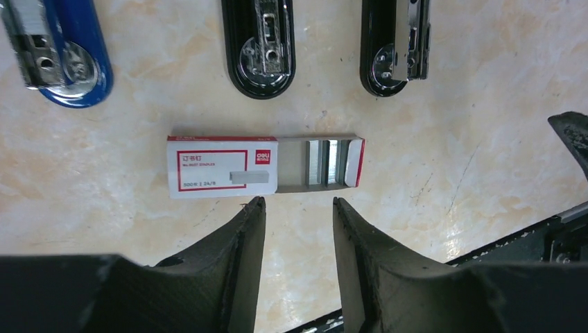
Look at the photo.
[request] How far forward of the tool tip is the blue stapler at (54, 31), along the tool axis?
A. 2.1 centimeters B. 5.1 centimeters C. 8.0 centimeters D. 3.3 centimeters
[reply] B
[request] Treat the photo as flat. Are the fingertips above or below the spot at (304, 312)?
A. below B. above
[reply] B
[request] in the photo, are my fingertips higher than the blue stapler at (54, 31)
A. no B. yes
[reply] A
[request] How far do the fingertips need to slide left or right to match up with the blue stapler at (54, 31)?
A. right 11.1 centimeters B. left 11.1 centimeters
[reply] B
